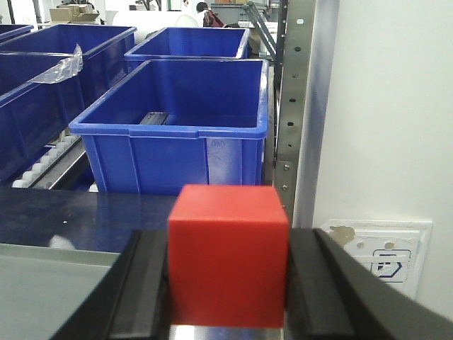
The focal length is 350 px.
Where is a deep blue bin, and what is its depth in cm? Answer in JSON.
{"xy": [177, 42], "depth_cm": 141.3}
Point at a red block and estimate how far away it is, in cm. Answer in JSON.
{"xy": [228, 230], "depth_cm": 9.0}
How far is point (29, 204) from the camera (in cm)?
62.3
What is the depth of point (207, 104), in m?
1.025
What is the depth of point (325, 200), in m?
0.858
